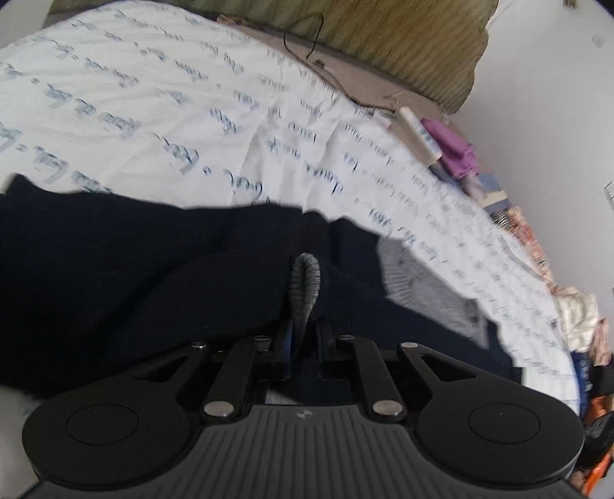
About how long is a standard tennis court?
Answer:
A standard tennis court is about 23.8 metres, or 78 feet, long.
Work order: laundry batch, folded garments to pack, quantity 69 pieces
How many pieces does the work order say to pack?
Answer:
69 pieces
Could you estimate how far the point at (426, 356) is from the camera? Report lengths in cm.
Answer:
9 cm.
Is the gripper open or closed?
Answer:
It looks mostly closed, with its two jaws near each other.
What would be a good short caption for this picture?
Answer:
Robot gripper over dark clothing on a patterned sheet
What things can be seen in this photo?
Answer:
There is a dark navy garment, a white sheet with a blue-grey pattern, a black gripper, a dark cord, a tan ribbed surface and some colourful items off to the side.
